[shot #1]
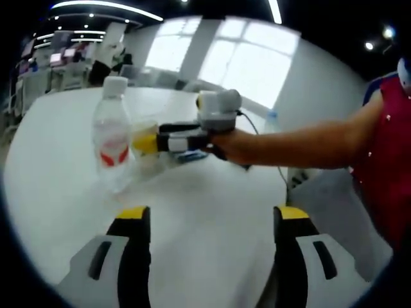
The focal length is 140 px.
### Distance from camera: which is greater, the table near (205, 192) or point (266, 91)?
point (266, 91)

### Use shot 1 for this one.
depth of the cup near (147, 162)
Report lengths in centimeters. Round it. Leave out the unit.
24

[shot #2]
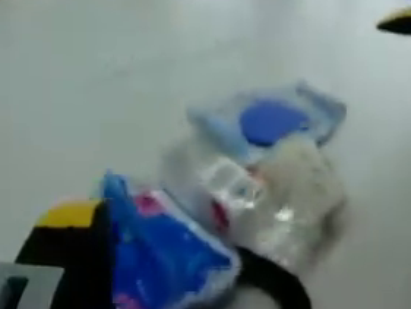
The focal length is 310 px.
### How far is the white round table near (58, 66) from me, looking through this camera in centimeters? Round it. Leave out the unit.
48

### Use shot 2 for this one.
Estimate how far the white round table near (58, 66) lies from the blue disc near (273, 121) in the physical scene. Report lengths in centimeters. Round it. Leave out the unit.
37

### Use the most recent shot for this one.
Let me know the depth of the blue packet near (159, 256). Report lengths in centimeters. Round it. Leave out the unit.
22

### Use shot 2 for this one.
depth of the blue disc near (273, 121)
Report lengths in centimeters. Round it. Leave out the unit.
41

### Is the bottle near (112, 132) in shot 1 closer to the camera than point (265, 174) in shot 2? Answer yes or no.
Yes.

